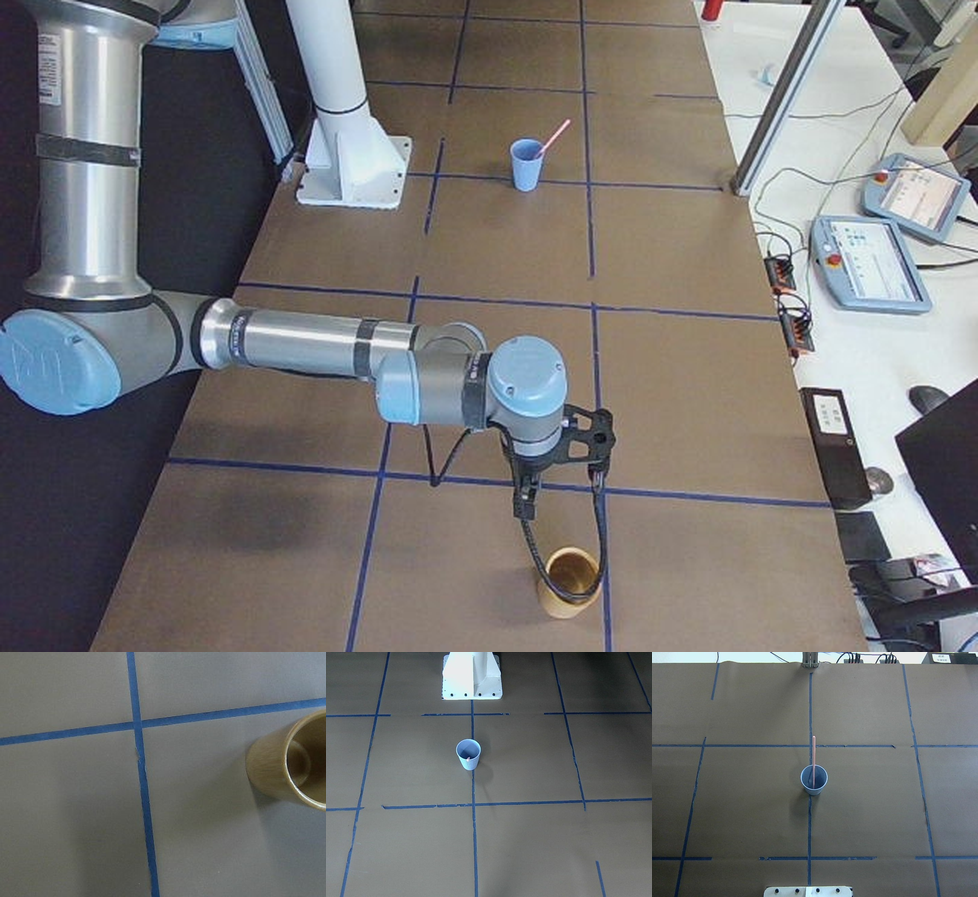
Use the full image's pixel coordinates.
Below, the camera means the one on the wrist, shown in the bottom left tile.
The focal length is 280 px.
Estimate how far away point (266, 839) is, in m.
0.346
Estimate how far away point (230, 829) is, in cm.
34.7
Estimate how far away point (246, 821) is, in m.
0.347
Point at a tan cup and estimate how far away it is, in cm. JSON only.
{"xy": [320, 760], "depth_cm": 32.0}
